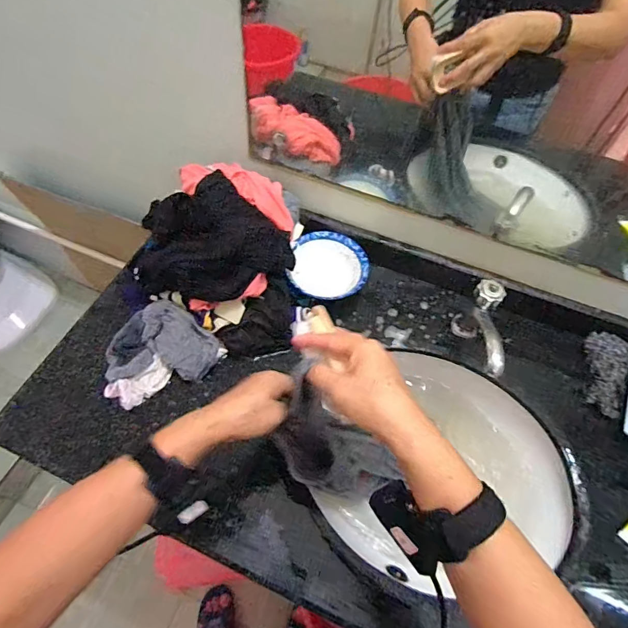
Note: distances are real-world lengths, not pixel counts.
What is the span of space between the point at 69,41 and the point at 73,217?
0.499m

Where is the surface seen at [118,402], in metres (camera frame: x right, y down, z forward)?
(-0.278, 0.126, 0.575)

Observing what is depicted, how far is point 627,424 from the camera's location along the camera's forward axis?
0.608m

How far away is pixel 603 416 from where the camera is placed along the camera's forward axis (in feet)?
2.026

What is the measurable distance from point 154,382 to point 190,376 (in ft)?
0.176

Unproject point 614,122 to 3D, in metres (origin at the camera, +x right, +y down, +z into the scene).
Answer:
(1.324, -0.845, 1.823)

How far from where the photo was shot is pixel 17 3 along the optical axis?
3.386 feet

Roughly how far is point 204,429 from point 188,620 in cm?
96.4

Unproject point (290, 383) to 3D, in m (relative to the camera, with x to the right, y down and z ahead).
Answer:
(-0.026, 0.074, 0.443)

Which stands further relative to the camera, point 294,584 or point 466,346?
point 466,346

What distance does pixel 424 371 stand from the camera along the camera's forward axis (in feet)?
2.487

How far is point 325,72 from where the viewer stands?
7.205ft

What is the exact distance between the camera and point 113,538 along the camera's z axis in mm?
329

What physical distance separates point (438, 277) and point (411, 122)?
0.409m

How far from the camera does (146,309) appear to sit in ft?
2.008

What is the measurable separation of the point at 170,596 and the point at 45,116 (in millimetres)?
1377

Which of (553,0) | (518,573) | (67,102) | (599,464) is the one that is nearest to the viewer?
(518,573)

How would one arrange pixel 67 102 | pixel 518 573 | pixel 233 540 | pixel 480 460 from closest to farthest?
pixel 518 573 → pixel 233 540 → pixel 480 460 → pixel 67 102

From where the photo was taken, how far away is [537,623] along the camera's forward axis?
10.88 inches

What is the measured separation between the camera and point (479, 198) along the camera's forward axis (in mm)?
879

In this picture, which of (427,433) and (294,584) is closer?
(427,433)

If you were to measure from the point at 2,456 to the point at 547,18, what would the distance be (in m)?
1.593

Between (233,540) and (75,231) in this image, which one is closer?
(233,540)
